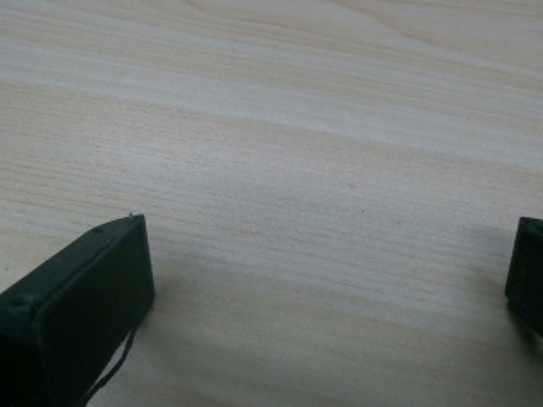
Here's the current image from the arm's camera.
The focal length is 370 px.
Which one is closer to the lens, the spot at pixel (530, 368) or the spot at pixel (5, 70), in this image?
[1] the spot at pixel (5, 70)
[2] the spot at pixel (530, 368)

2

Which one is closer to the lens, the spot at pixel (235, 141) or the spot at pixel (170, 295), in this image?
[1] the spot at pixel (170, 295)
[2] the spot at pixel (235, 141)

1

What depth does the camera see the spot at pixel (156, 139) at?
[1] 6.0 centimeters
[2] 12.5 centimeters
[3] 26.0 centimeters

2

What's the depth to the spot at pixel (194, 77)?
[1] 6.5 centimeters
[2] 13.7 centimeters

2

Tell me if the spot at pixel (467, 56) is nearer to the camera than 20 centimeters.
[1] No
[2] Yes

2

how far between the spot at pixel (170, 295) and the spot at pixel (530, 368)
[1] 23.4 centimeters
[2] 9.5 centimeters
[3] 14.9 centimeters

2

